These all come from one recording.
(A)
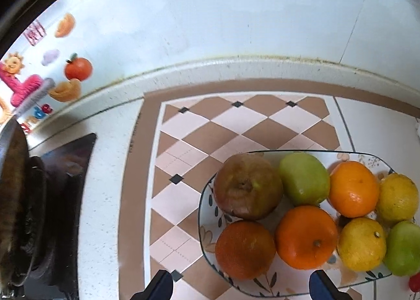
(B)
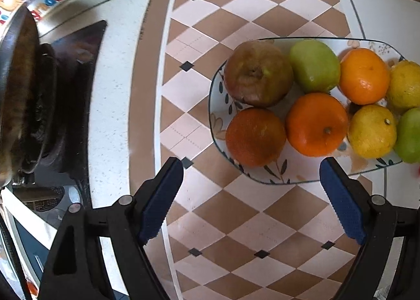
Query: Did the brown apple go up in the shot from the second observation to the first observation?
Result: no
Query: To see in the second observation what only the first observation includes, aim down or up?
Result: up
